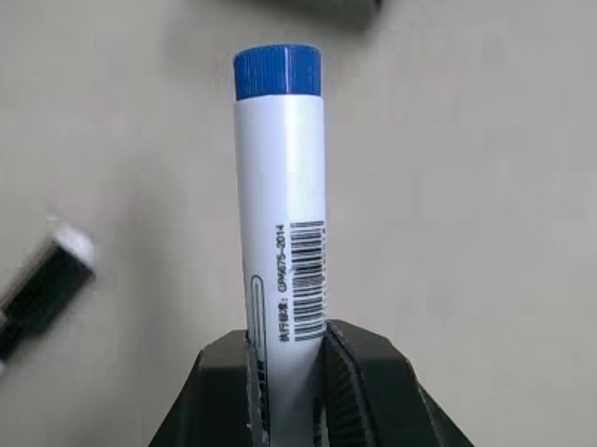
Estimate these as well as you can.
Along the viewing direction, how far away is the blue-capped marker located at <281, 126>? Answer in a sentence.
It's about 8.6 centimetres away.
Can u tell how long the blue cap located at <281, 69> is
Tell me briefly.
1.3 centimetres or so.
What's the camera's distance to the blue cap located at <281, 69>? Tell me briefly.
Maybe 8.5 centimetres.
